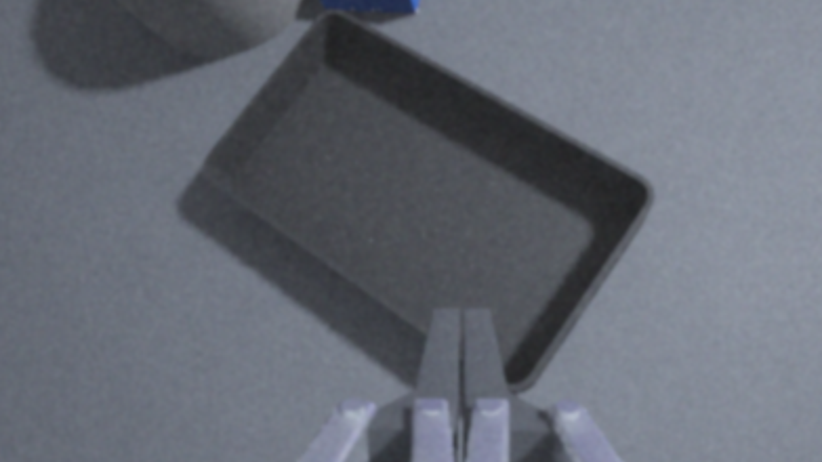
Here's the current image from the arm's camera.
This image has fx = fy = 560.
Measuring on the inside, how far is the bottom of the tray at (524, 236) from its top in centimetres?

3 cm

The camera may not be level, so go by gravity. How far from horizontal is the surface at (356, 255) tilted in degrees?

0 degrees

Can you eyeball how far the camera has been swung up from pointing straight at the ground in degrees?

23 degrees

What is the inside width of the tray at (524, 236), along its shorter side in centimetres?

15 cm

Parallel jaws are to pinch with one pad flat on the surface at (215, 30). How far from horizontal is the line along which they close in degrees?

4 degrees

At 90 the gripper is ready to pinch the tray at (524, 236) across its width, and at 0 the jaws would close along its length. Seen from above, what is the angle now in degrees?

35 degrees

